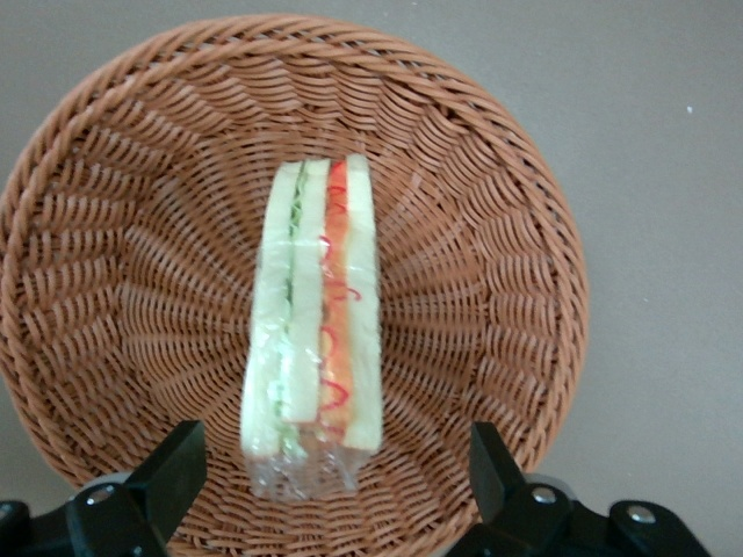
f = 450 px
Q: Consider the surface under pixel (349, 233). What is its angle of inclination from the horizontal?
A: 49°
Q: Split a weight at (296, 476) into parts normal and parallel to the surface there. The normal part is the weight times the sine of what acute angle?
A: 75°
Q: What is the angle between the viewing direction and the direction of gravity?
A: 12°
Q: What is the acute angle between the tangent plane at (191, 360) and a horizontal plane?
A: 4°
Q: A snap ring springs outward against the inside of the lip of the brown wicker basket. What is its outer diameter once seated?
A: 263 millimetres
